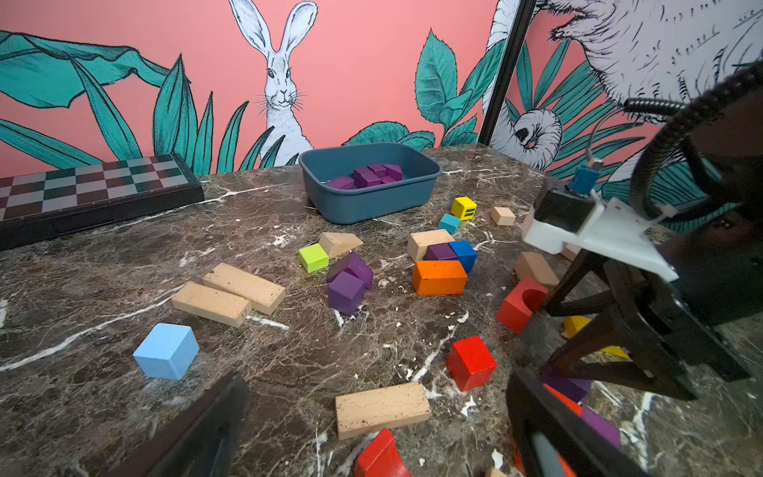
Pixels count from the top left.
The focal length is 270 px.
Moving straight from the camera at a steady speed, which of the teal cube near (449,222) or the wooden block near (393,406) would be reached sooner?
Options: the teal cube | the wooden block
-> the wooden block
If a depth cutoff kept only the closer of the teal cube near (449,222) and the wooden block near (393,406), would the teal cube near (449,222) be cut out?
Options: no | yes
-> yes
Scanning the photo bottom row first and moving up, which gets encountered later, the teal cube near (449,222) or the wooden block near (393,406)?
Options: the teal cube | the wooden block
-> the teal cube
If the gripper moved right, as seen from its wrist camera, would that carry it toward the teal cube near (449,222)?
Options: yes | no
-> yes
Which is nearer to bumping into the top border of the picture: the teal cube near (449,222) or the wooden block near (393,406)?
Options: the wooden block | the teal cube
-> the teal cube
